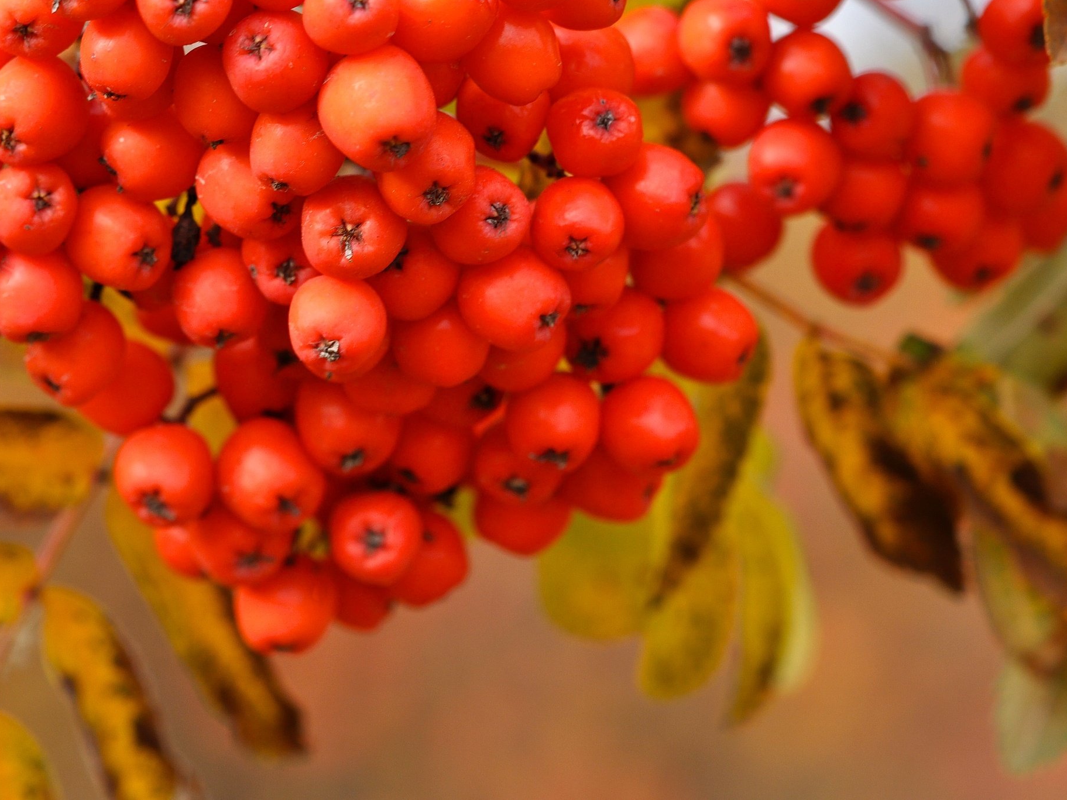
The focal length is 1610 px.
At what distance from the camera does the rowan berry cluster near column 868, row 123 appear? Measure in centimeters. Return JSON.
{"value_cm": 13.7}
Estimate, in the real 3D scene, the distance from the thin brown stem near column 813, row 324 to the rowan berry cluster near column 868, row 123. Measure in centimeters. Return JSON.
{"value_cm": 2.9}
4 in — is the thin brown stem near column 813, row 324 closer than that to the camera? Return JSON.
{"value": false}
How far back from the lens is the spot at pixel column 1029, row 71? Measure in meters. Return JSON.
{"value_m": 0.141}
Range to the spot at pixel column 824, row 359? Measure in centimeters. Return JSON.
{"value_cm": 16.1}
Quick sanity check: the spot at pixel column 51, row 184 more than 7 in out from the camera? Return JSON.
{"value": false}
